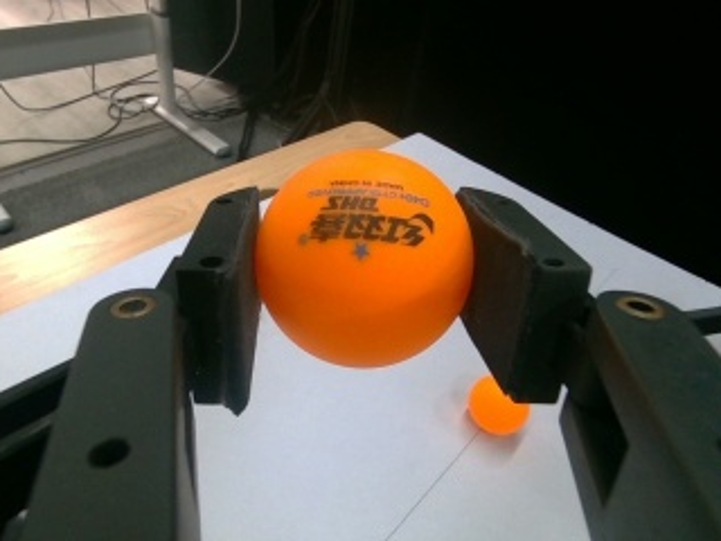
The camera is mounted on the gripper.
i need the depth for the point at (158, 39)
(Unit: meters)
Roughly 1.812 m.

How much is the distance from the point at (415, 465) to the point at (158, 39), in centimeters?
Roughly 197.6 cm.

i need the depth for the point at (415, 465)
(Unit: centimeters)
Roughly 31.9 cm.

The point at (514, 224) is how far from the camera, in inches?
Roughly 3.7 in.

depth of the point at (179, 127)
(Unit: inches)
Roughly 76.7 in.

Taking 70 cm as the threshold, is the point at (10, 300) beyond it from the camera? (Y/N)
N.

